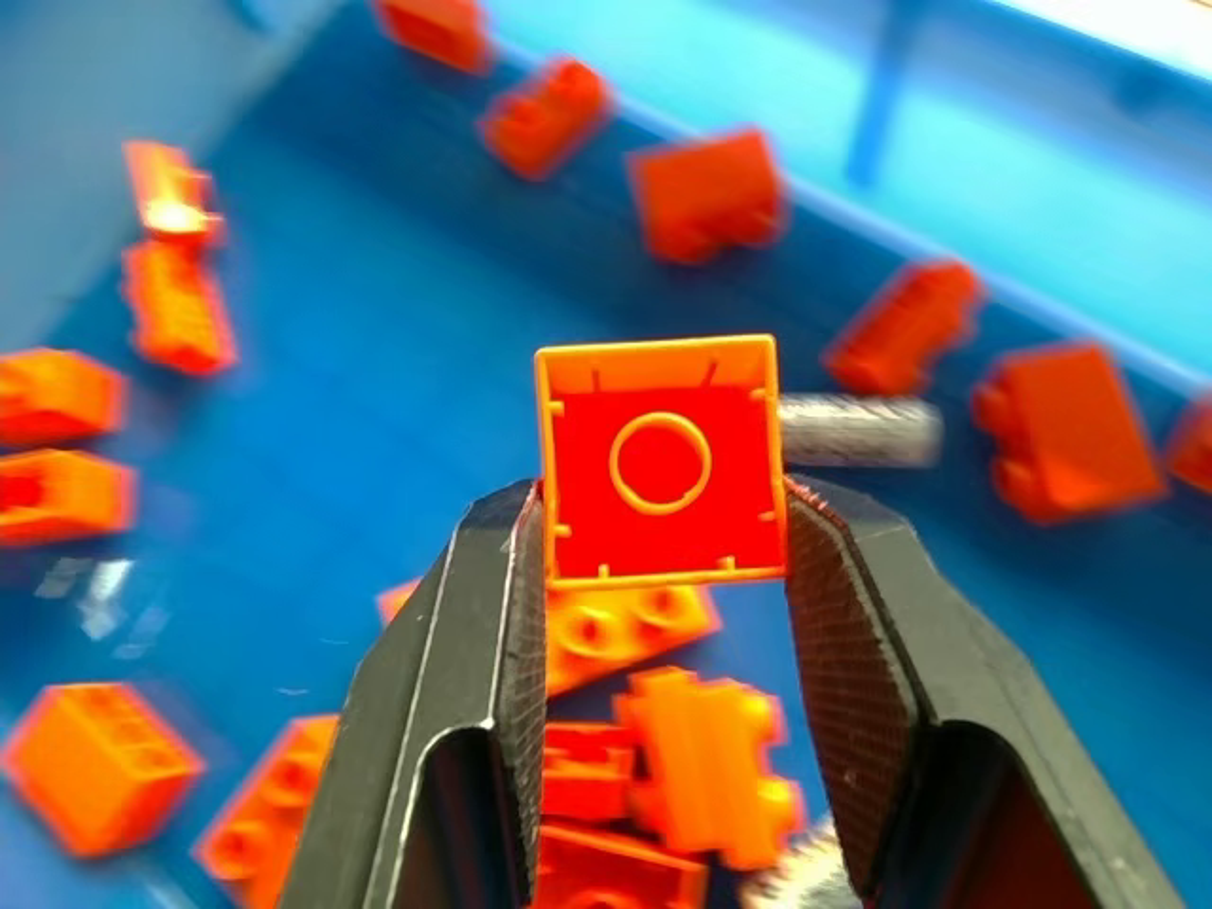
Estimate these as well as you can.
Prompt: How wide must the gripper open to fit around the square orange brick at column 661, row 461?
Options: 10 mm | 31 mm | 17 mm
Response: 31 mm

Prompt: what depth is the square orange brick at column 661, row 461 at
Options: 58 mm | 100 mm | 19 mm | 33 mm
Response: 100 mm

